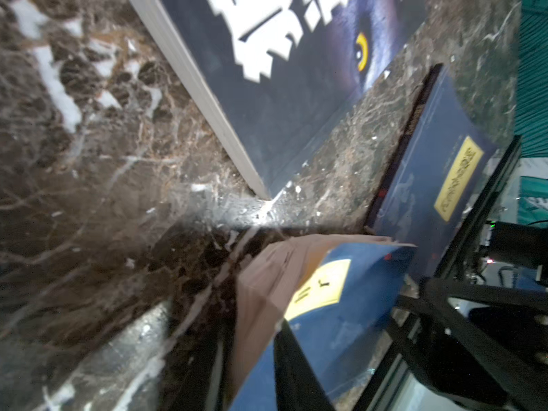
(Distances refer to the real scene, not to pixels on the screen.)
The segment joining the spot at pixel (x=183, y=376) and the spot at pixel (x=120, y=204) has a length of 9.0 centimetres.
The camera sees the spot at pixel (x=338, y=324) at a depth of 16.8 centimetres.
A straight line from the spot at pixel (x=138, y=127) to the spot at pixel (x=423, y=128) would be 25.5 centimetres long.
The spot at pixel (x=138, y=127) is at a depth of 8.8 centimetres.
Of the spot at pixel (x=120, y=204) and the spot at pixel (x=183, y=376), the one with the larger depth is the spot at pixel (x=183, y=376).
